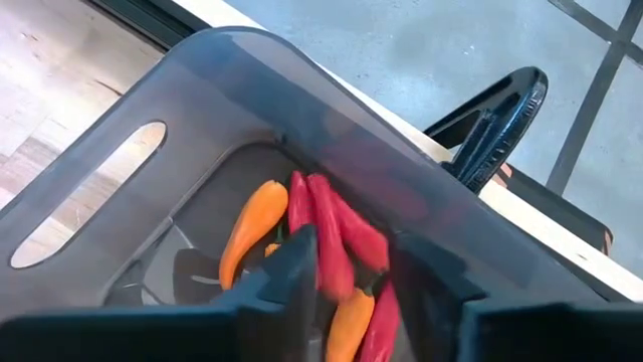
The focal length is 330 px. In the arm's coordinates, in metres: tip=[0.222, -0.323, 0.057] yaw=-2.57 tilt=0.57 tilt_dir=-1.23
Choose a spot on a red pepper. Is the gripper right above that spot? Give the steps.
Red pepper: pixel (336, 265)
Going straight down, the gripper lands at: (337, 240)
Offset right in the image ≈ 0.000 m
Offset up in the image ≈ -0.012 m
Image right, in the arm's axes = (cos(yaw), sin(yaw)) = (cos(-2.57), sin(-2.57)) = (-0.841, -0.541)
Image up, in the arm's axes = (-sin(yaw), cos(yaw)) = (0.541, -0.841)
Move = offset right · image right + offset up · image up = 0.000 · (-0.841, -0.541) + (-0.012) · (0.541, -0.841) = (-0.006, 0.010) m
New position = tip + move = (0.222, -0.323) + (-0.006, 0.010) = (0.216, -0.313) m
Length of the move = √((-0.006)² + 0.010²) = 0.012 m
Lined up (within 0.02 m)? 0.012 < 0.02, so yes
